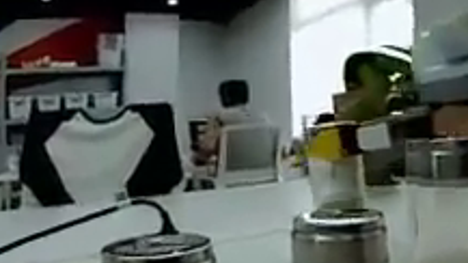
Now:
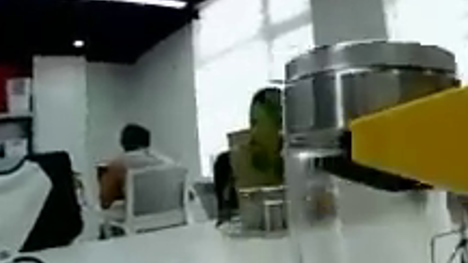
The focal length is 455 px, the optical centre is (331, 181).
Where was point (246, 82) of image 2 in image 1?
[343, 46]
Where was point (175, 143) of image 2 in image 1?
[269, 102]
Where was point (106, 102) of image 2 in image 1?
[199, 59]
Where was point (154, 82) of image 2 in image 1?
[248, 42]
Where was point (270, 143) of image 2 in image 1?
[377, 104]
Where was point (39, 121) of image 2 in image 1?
[131, 75]
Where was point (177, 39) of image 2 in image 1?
[273, 1]
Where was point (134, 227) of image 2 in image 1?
[225, 182]
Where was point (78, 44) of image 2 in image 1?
[172, 2]
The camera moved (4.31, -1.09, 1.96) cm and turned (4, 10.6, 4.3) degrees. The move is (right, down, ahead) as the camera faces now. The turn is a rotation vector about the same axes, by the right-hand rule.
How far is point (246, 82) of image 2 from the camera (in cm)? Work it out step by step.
Match in image 1: (343, 46)
Lens distortion: small
Corrected for the turn = (343, 46) rotated by (-4, -10.6, -4.3) degrees = (250, 81)
Shift in x = 250 - 246 = 4 px, too small to triangulate
Estimated depth ~ 383.2 cm
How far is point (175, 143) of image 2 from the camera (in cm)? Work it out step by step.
Match in image 1: (269, 102)
Lens distortion: too large to triangulate
Estimated depth ~ 468.7 cm
